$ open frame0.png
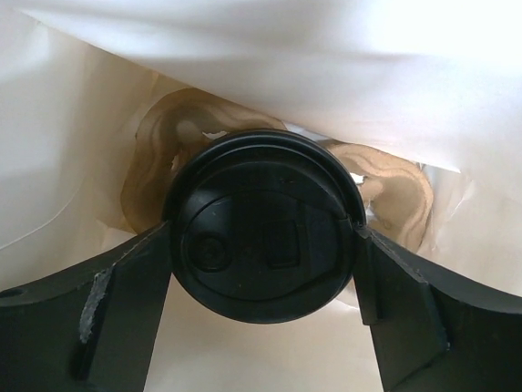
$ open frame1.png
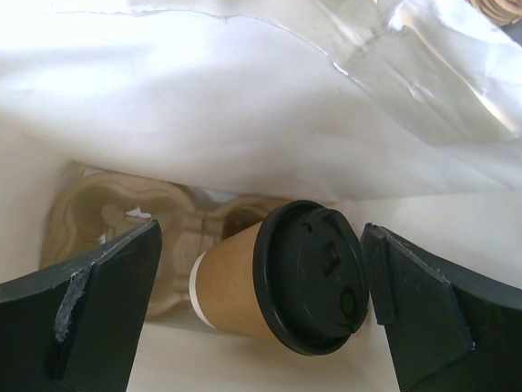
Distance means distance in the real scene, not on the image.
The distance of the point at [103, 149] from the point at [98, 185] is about 1.7 inches.
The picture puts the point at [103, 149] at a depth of 8.1 inches.
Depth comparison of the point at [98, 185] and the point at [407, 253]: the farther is the point at [98, 185].
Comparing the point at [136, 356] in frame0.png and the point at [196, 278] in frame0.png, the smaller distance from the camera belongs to the point at [136, 356] in frame0.png.
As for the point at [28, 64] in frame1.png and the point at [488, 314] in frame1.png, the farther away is the point at [28, 64] in frame1.png.
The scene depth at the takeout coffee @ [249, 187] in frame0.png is 5.3 inches.
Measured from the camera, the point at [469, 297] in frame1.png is 3.0 inches away.
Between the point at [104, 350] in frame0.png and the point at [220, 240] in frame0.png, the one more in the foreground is the point at [104, 350] in frame0.png.
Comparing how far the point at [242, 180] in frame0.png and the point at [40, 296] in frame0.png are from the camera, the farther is the point at [242, 180] in frame0.png.
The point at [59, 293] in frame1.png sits 3.2 inches from the camera.
